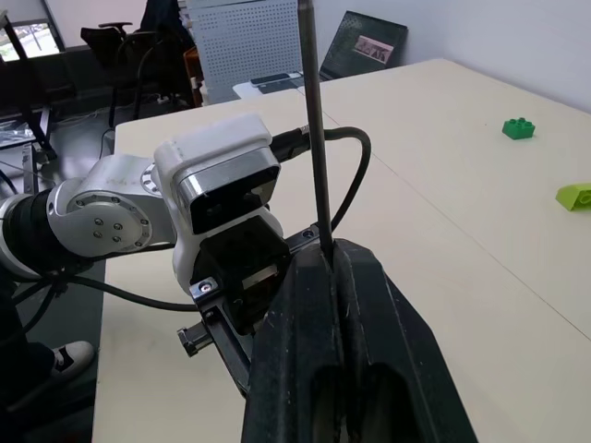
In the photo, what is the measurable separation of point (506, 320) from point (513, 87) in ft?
1.851

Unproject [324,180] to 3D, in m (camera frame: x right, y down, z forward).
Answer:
(0.008, -0.010, 0.088)

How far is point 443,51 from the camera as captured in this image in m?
0.831

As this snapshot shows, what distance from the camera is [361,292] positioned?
0.229 ft

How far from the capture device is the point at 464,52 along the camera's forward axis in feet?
2.559

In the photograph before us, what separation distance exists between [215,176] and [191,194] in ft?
0.037

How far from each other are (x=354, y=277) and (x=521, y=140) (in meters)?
0.580

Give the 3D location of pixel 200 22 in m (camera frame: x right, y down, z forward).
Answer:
(-0.321, -0.722, 1.290)

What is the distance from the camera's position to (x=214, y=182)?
13.8 centimetres

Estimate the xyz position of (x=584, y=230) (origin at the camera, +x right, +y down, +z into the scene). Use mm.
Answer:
(313, 7, 384)

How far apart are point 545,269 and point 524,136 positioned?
0.892 feet

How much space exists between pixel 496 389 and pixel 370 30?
3.274 ft

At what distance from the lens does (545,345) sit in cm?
29.1

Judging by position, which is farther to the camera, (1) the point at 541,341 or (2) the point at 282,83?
(2) the point at 282,83

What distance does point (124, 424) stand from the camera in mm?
272

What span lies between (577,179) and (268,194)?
46.3 centimetres

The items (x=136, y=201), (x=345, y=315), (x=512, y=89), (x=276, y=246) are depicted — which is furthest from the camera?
(x=512, y=89)

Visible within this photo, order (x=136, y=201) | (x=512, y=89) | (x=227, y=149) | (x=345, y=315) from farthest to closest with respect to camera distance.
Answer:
1. (x=512, y=89)
2. (x=136, y=201)
3. (x=227, y=149)
4. (x=345, y=315)

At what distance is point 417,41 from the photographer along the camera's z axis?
896mm

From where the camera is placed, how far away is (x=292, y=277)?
0.076 m

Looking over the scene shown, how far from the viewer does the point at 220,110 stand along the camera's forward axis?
2.400 feet

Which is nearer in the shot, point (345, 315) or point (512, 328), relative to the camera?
point (345, 315)

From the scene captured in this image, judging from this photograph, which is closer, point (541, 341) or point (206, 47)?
point (541, 341)
